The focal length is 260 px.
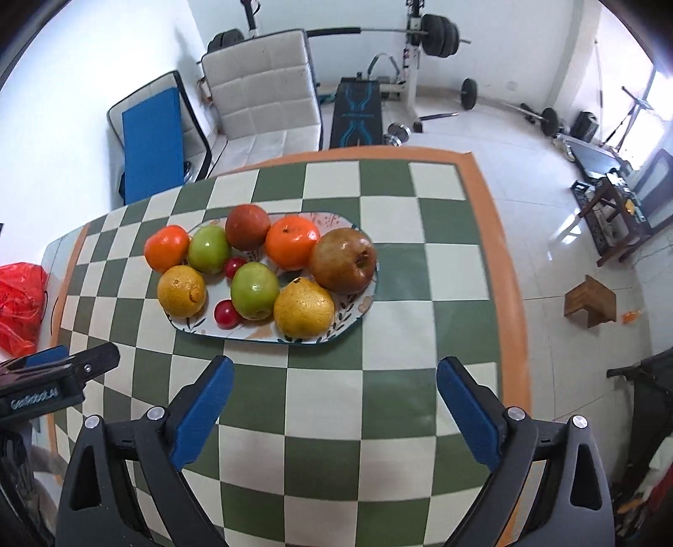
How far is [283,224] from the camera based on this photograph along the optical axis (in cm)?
27.3

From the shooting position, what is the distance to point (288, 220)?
275 mm

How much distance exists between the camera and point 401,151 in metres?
0.38

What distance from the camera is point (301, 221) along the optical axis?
0.28 m

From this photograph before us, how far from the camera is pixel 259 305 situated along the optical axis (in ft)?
0.82

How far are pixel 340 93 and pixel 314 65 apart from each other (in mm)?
433

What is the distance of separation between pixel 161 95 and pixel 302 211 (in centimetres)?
90.1

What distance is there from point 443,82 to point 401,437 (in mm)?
2405

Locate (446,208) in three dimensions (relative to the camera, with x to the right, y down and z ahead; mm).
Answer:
(158, -108, 327)

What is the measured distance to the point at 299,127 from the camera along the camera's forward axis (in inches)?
34.87

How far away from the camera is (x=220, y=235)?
0.28m

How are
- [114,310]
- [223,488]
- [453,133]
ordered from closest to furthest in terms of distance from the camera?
1. [223,488]
2. [114,310]
3. [453,133]

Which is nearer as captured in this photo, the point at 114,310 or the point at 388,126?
the point at 114,310

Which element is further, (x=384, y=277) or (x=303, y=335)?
(x=384, y=277)

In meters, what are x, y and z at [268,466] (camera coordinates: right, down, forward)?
(-0.072, 0.198, 0.228)

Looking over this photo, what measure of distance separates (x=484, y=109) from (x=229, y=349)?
2.52m

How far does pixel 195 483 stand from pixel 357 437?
8.54 inches

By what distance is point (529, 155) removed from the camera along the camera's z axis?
4.408 feet

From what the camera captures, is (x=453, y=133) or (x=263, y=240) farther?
(x=453, y=133)

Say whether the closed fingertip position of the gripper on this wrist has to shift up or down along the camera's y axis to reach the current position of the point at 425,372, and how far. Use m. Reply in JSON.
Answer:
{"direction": "down", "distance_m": 0.056}

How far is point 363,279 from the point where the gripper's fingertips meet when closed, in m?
0.13

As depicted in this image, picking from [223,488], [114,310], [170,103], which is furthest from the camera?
[170,103]

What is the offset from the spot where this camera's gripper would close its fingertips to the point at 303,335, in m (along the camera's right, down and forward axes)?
(-0.030, 0.010, 0.109)

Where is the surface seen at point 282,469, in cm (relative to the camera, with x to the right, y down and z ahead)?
(-5.5, 19.9, 22.6)

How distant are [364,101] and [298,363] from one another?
1627mm

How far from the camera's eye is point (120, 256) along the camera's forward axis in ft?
1.19

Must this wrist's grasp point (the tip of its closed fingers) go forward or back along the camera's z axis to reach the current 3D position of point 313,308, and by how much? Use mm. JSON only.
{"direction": "forward", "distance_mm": 101}
